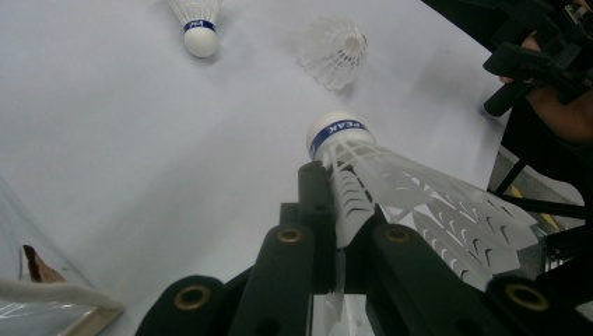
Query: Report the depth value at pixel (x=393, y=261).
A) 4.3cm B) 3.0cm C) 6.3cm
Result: C)
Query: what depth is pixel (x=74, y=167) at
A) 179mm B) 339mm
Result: A)
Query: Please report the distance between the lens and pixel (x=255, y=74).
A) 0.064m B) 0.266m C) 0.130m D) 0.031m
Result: B)
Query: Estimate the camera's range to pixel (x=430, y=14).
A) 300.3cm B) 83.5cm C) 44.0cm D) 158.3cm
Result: C)
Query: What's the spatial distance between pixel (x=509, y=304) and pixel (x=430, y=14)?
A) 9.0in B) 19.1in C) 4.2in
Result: B)
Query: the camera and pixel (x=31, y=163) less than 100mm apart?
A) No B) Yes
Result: A)
